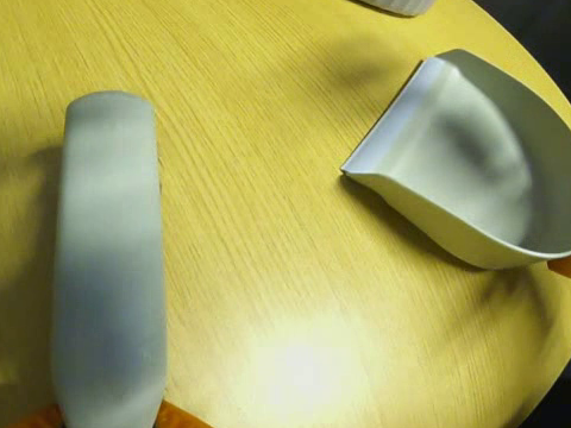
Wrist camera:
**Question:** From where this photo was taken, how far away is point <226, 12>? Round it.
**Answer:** 0.25 metres

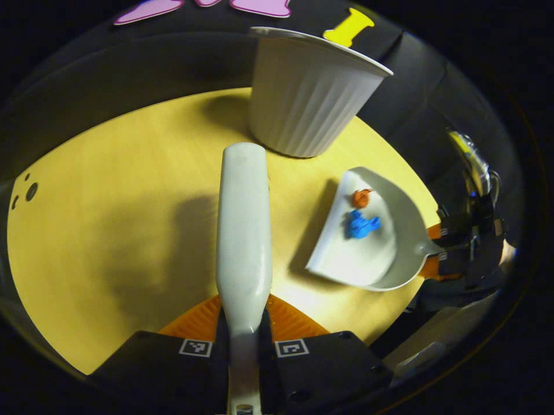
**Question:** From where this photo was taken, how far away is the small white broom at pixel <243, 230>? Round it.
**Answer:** 0.11 metres

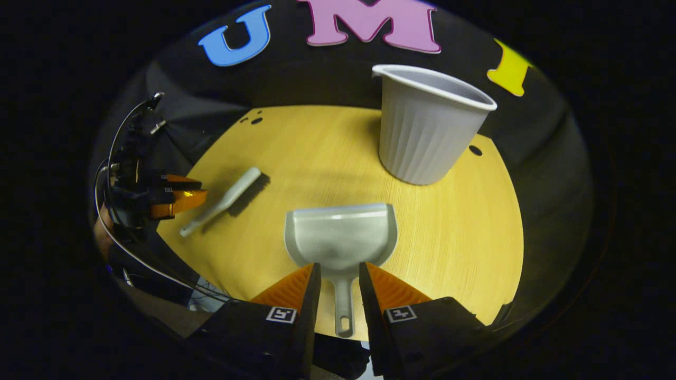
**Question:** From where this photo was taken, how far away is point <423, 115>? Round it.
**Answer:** 0.19 metres

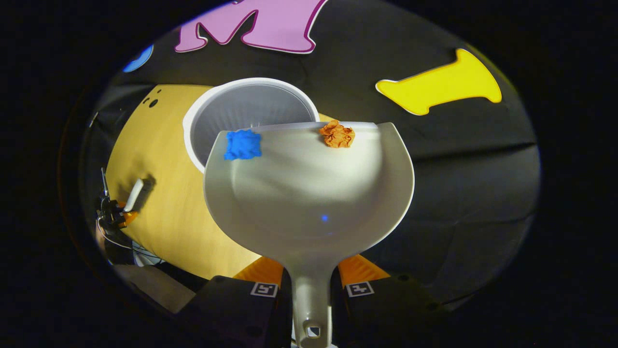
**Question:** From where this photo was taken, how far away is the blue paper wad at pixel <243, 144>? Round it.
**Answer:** 0.16 metres

